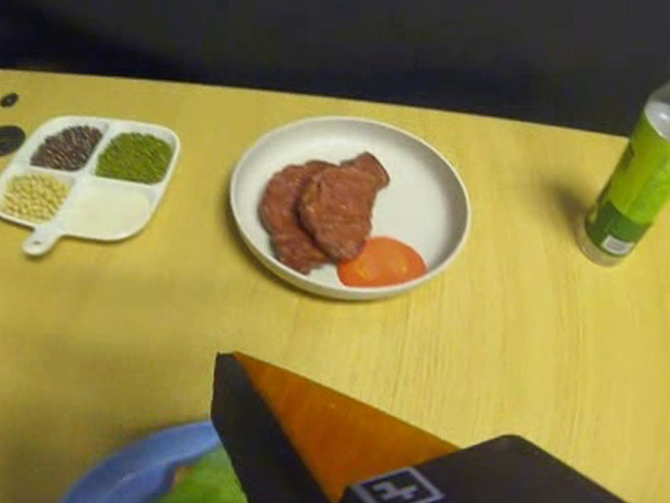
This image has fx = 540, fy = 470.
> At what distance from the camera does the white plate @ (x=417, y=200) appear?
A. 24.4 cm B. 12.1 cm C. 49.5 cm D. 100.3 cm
C
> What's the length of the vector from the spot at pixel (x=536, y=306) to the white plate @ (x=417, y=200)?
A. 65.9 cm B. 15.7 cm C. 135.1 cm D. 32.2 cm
B
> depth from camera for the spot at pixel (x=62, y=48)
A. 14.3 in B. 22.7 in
B
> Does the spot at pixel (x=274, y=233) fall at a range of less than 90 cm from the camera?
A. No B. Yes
B
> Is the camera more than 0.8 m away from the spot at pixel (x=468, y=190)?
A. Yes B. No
B
